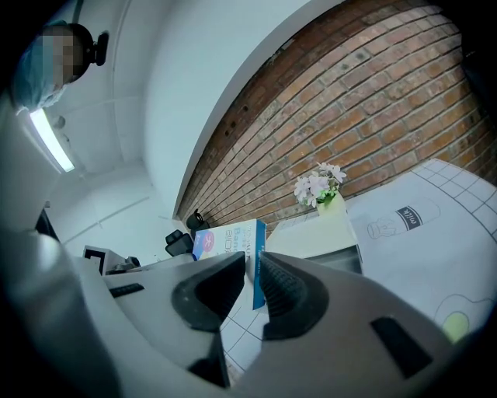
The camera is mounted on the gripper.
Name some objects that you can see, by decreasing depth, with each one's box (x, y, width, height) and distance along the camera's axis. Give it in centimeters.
1. black chair: [165, 230, 28, 27], 192.5 cm
2. black chair: [186, 209, 24, 31], 112.1 cm
3. white flower pot: [317, 193, 29, 24], 34.3 cm

